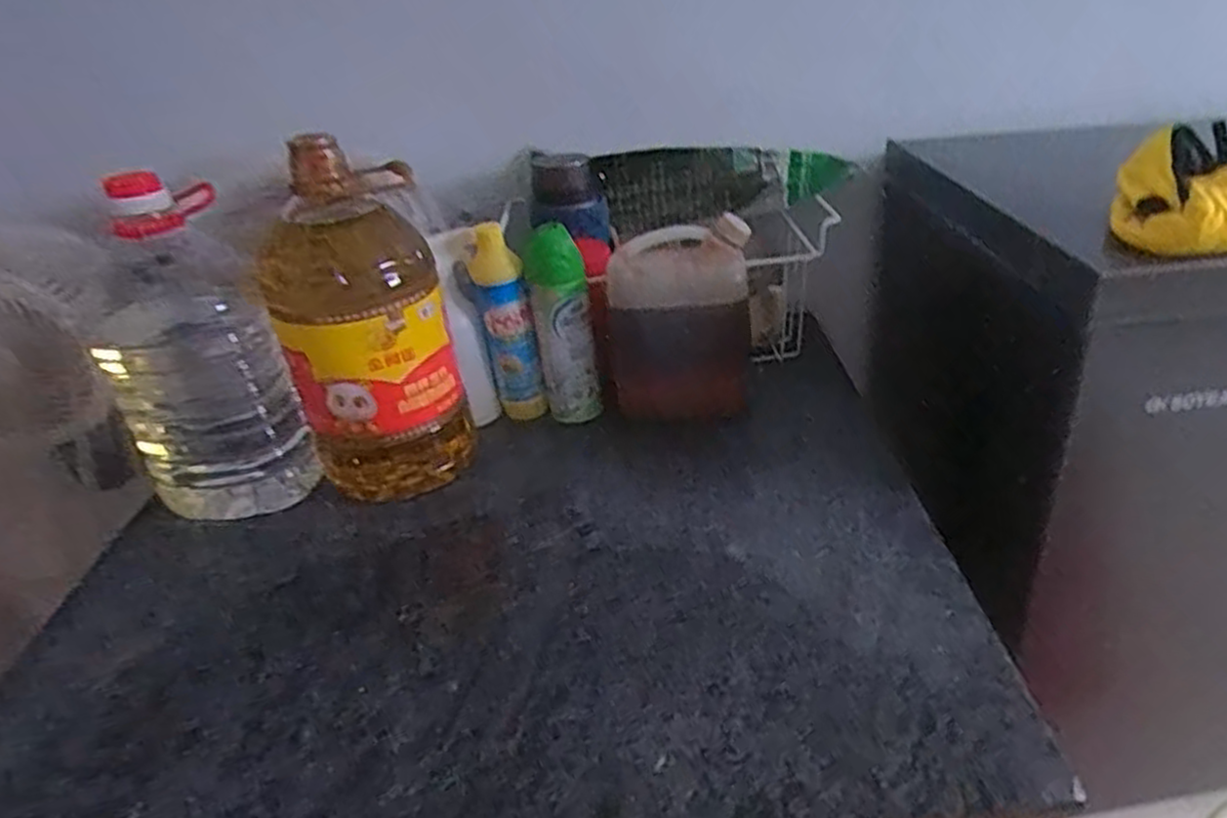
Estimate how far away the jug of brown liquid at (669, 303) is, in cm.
91.2
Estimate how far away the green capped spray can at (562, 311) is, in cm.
94.3
